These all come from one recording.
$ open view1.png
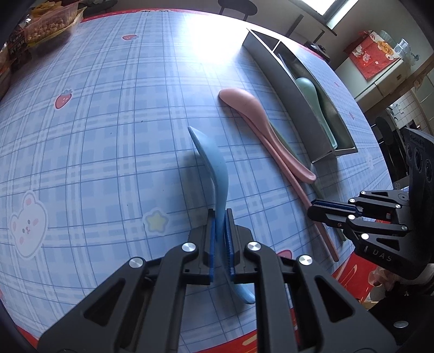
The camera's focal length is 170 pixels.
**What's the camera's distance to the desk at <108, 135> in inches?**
4.9 in

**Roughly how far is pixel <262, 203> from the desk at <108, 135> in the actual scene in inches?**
6.0 in

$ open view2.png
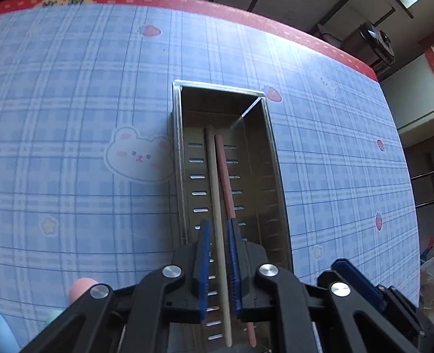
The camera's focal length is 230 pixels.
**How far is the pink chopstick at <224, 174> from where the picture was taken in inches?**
8.9 in

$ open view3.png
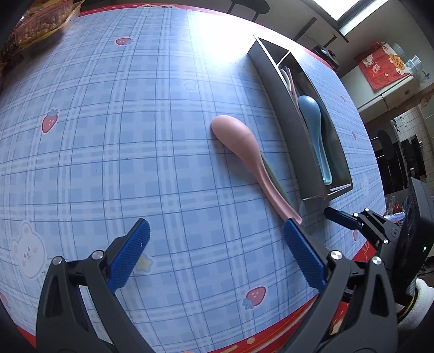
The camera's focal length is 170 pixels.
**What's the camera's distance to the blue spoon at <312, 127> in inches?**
8.4 in

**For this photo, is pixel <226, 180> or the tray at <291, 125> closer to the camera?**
pixel <226, 180>

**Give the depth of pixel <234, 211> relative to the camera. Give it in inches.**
6.2 in

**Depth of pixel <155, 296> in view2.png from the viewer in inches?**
2.5 in

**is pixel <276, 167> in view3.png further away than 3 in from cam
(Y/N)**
Y

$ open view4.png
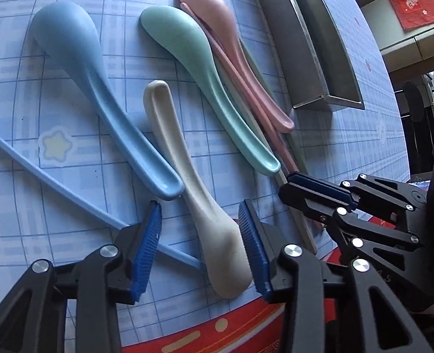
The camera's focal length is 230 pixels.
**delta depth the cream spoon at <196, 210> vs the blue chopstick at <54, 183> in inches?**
1.2 in

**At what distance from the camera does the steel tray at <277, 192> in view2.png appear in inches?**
8.1 in

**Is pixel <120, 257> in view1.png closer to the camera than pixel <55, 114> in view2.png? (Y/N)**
Y

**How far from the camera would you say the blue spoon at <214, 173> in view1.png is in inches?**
4.3 in

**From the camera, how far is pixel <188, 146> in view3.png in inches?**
6.2 in

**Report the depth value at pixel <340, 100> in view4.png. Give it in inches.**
7.2 in

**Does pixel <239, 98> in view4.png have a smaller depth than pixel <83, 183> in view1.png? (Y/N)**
N

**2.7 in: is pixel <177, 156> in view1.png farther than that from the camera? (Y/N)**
Y

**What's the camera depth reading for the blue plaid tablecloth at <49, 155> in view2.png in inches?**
6.9 in

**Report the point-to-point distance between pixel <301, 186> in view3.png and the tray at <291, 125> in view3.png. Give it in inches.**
3.1 in

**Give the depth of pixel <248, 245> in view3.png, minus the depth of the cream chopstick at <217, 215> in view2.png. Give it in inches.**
-2.5 in

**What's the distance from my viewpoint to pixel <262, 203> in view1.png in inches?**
5.9 in

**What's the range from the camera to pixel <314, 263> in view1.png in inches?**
2.4 in

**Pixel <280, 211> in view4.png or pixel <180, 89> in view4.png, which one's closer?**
pixel <180, 89> in view4.png

